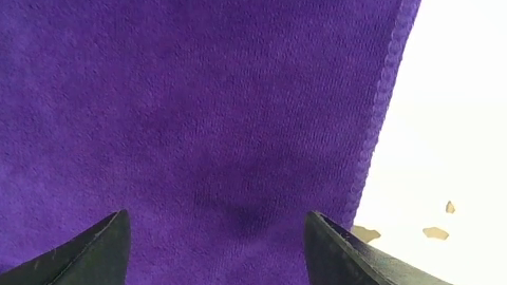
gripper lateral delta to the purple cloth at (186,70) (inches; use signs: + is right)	-0.4
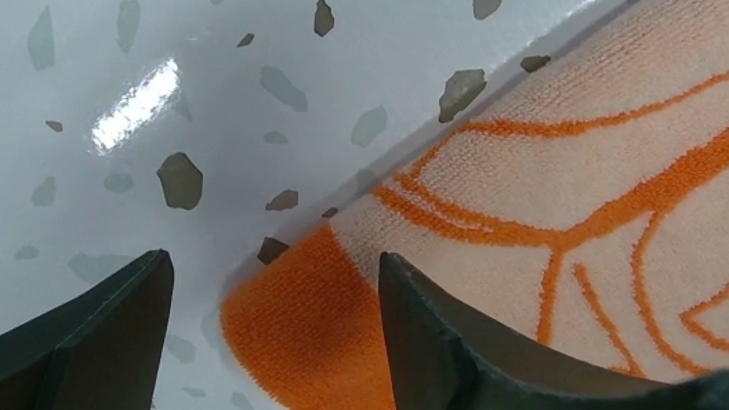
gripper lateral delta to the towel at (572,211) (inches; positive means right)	3.6
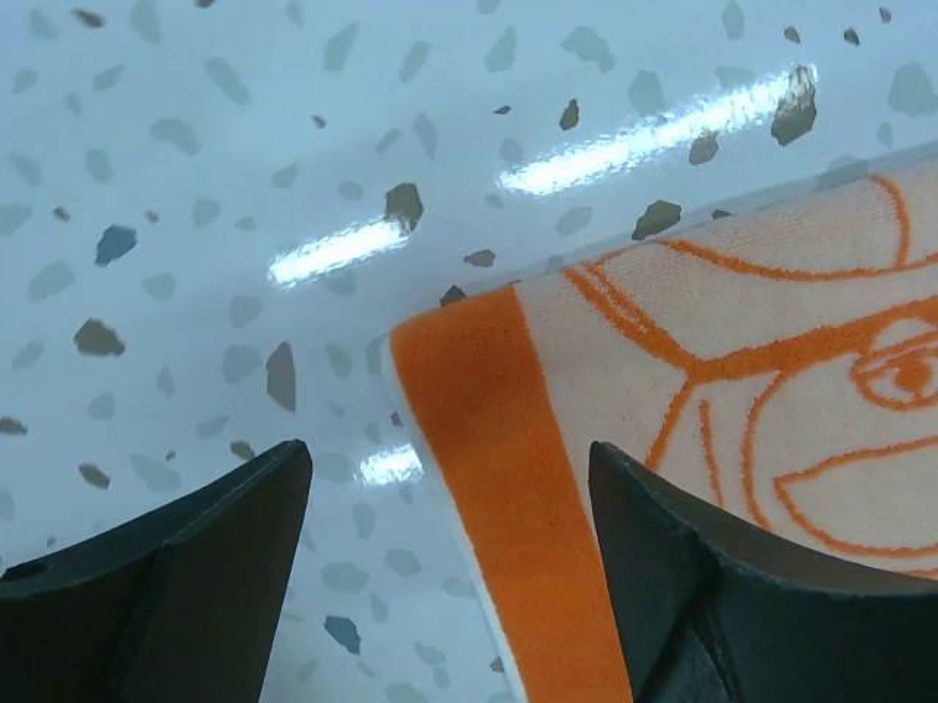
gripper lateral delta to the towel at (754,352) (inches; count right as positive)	4.2
